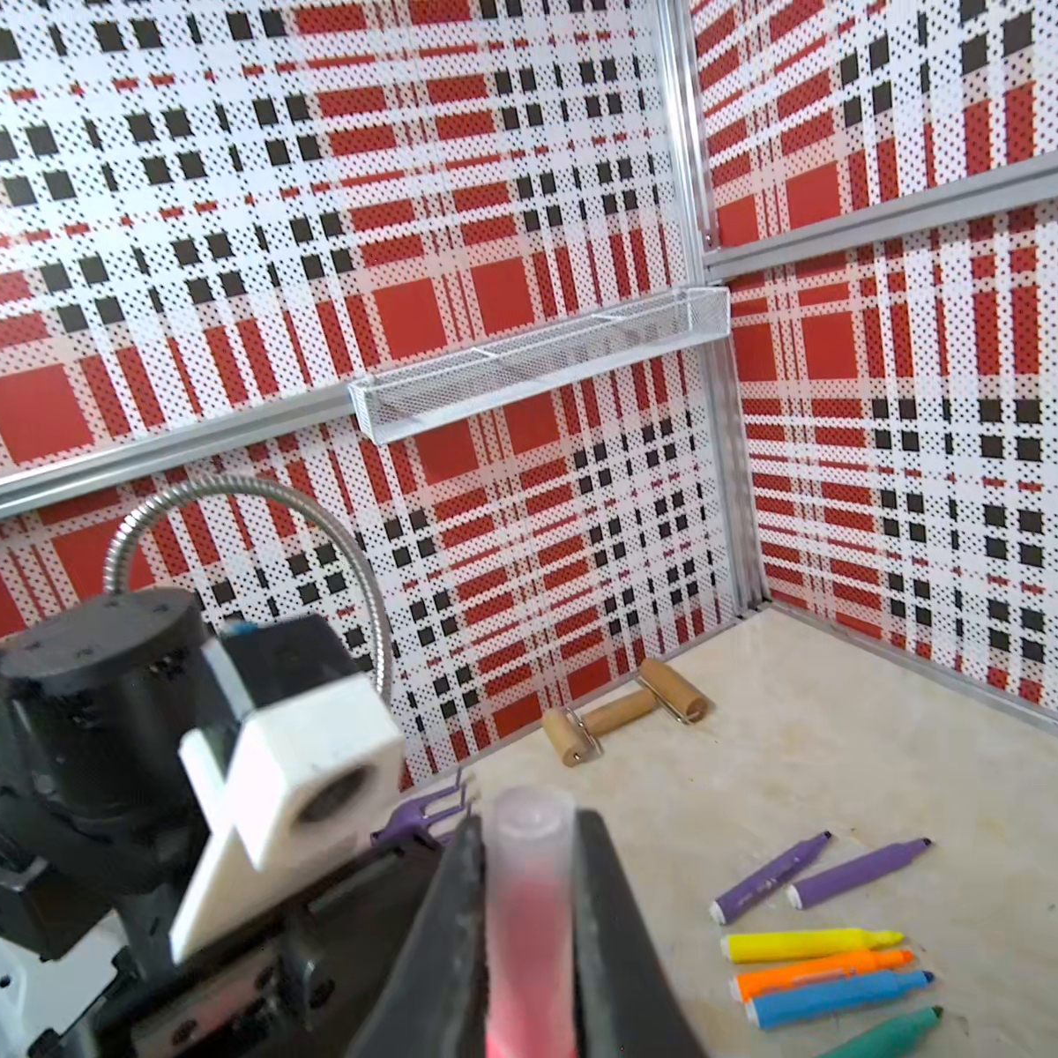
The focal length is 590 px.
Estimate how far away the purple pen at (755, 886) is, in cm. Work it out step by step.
True span ≈ 12.3 cm
Edges: (713, 918), (830, 832)
Apparent span = √((830 − 713)² + (918 − 832)²) = 145 px
Distance = focal length × true span ÷ apparent span = 590 × 12.3 ÷ 145 = 50.0 cm
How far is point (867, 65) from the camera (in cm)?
53.8
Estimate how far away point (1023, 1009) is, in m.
0.365
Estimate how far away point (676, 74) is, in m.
0.712
